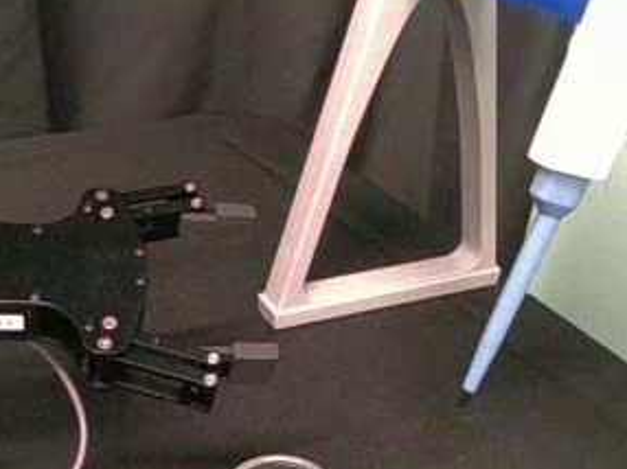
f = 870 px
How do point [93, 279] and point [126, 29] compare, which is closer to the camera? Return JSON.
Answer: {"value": "point [93, 279]"}
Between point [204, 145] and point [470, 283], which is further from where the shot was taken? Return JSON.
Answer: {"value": "point [204, 145]"}
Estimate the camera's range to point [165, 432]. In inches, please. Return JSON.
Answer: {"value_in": 16.8}
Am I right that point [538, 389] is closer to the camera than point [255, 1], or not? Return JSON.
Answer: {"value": true}
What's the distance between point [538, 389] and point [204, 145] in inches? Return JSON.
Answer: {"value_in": 15.1}
